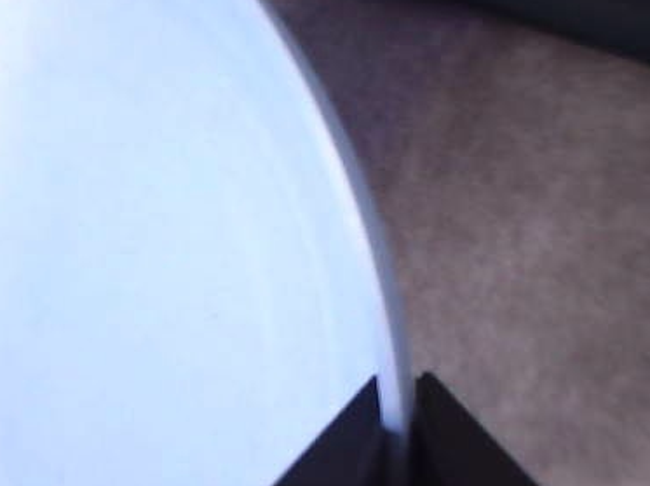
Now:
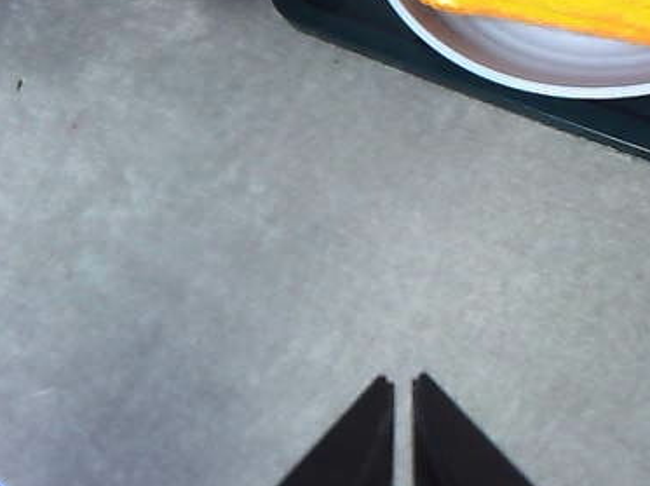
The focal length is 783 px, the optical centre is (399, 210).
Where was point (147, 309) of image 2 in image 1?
hidden
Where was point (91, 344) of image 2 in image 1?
hidden
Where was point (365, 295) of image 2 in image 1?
hidden
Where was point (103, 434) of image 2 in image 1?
hidden
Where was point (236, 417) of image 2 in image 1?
hidden
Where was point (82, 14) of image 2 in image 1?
out of view
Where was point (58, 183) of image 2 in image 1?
hidden
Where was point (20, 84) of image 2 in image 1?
out of view
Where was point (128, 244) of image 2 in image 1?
hidden
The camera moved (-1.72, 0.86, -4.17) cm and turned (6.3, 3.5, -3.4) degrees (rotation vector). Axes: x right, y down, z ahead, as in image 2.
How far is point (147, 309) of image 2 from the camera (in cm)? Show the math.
Match in image 1: hidden, so can't triangulate
Estimated depth ≈ 32.2 cm
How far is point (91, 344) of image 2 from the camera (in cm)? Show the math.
Match in image 1: hidden, so can't triangulate
Estimated depth ≈ 32.7 cm
